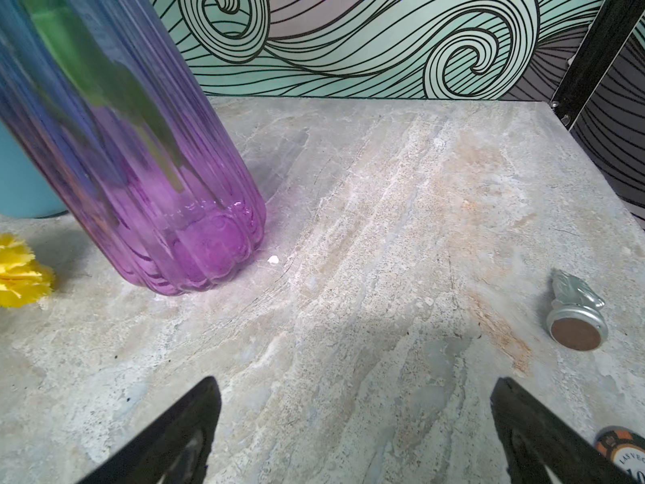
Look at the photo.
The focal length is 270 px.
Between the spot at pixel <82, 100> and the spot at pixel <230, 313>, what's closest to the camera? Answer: the spot at pixel <82, 100>
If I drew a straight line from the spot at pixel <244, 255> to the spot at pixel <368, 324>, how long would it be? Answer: 0.101 m
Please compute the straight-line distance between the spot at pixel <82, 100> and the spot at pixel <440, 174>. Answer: 0.274 m
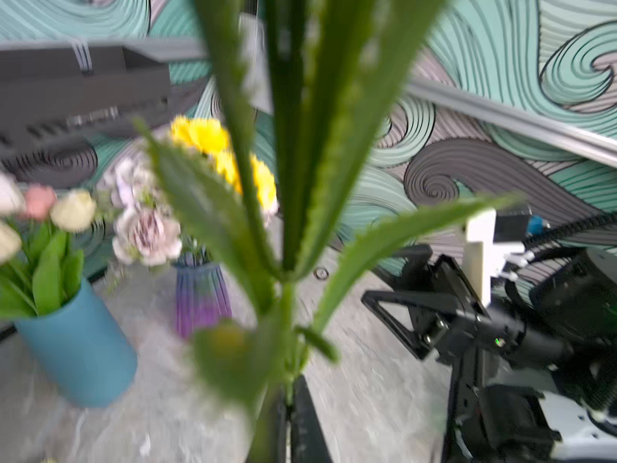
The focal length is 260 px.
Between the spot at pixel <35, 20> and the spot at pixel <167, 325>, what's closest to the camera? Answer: the spot at pixel <35, 20>
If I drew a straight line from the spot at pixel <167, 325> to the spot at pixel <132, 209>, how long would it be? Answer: 0.308 m
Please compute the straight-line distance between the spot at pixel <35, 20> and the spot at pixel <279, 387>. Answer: 0.530 m
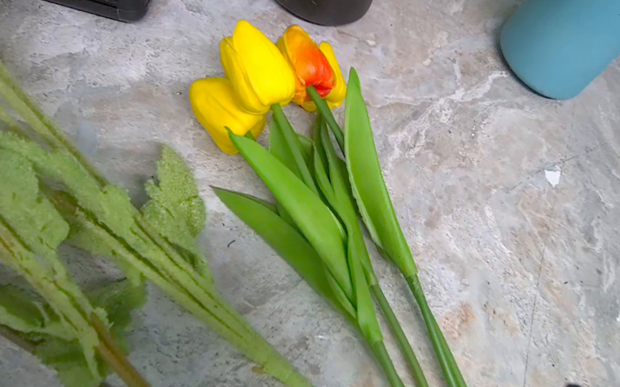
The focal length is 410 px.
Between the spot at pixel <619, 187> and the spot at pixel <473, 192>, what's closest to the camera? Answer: the spot at pixel <473, 192>
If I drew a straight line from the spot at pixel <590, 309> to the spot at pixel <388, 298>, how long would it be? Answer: 0.162 m
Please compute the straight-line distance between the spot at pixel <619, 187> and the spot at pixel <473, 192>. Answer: 0.172 m
